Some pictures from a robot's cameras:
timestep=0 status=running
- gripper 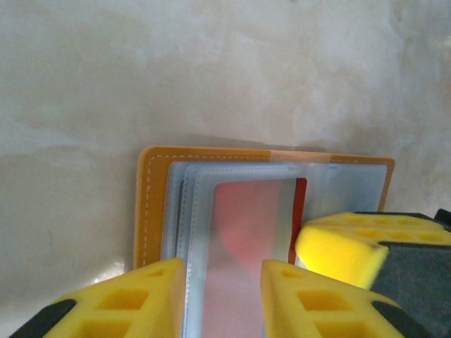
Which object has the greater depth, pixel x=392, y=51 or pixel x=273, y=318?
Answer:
Pixel x=392, y=51
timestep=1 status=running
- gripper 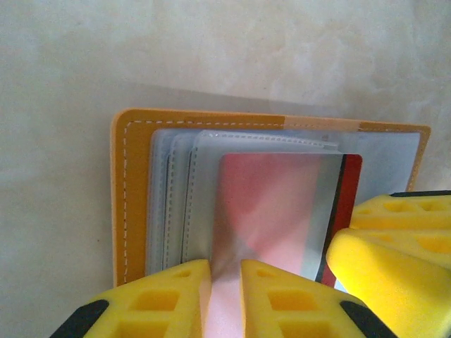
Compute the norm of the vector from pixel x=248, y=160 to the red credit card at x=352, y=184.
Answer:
About 4.2 cm
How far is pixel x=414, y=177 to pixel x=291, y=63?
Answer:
About 11.6 cm
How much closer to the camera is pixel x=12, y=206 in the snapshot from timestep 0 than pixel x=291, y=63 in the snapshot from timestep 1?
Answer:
2.3 cm
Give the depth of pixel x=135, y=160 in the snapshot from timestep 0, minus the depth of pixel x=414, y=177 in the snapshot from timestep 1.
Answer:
-6.7 cm
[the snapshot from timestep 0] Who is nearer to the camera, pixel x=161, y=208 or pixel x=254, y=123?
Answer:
Pixel x=161, y=208
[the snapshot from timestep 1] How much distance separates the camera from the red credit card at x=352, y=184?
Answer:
About 10.1 cm
